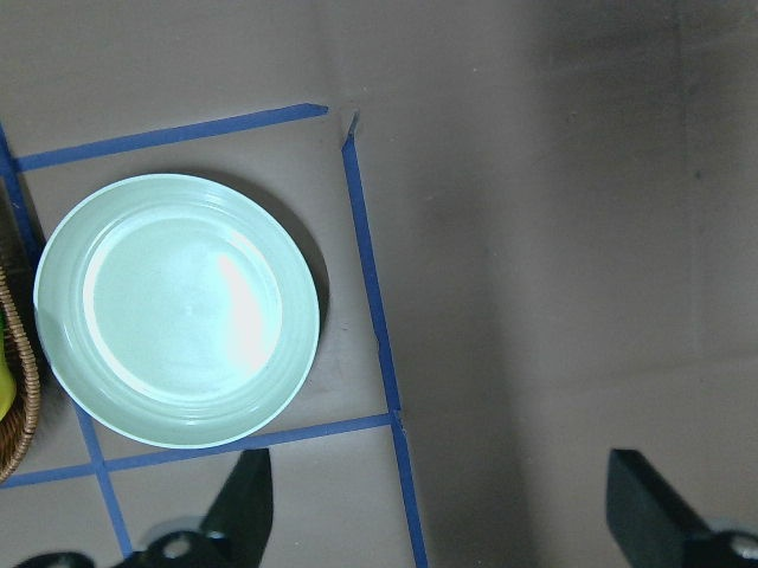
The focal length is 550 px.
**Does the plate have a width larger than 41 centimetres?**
No

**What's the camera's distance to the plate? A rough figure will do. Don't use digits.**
Forty-one centimetres

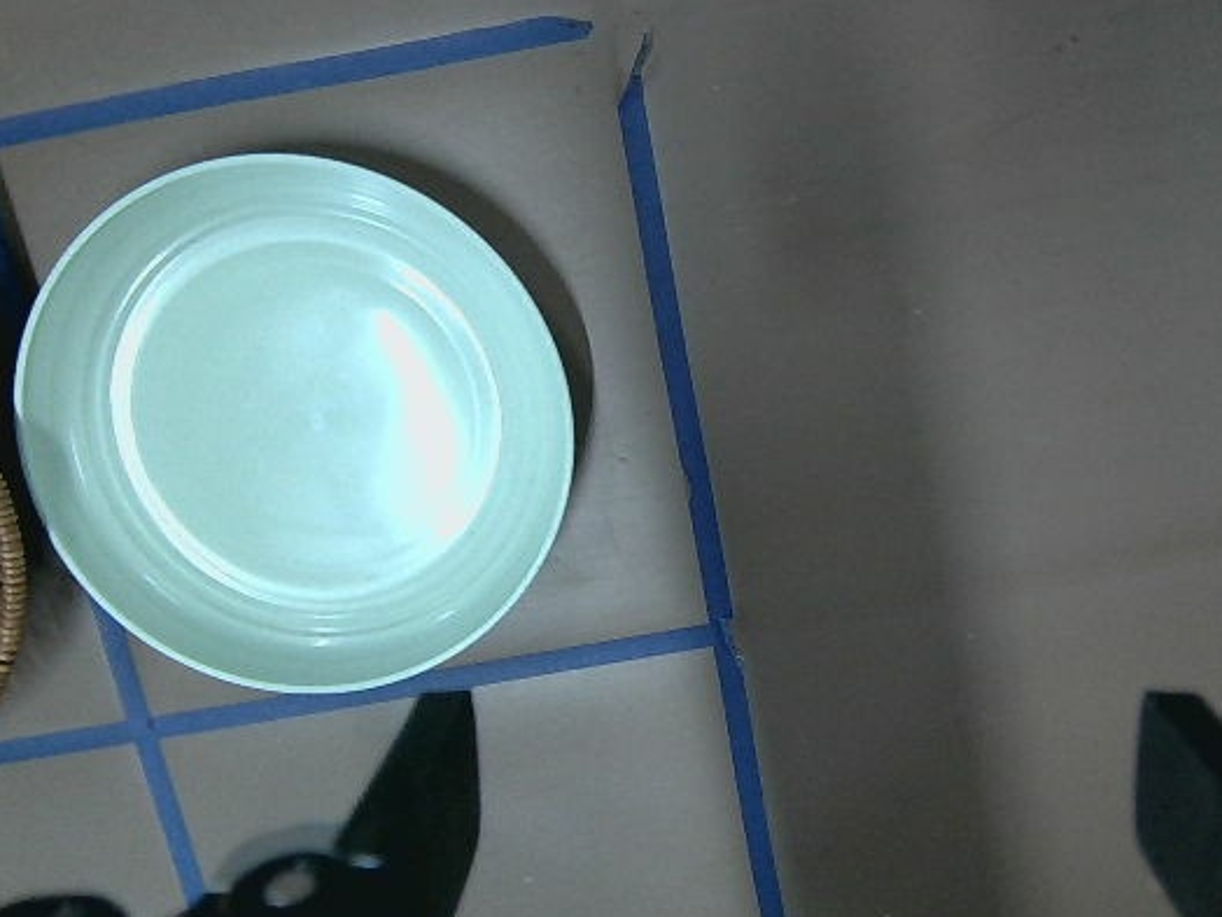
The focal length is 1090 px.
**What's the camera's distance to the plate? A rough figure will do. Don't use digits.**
Forty-one centimetres

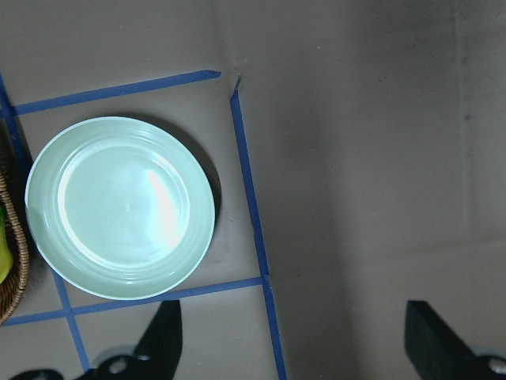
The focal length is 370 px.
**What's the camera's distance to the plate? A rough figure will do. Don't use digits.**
Forty-one centimetres

